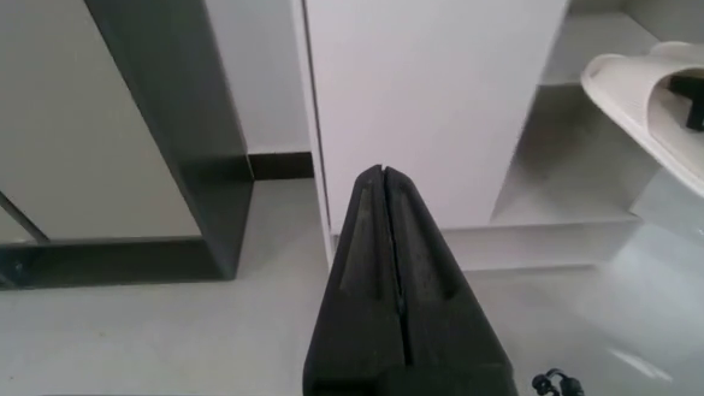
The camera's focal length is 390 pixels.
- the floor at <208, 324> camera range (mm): 723
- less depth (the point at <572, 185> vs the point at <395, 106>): point at <395, 106>
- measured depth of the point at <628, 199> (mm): 659
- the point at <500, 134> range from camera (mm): 542
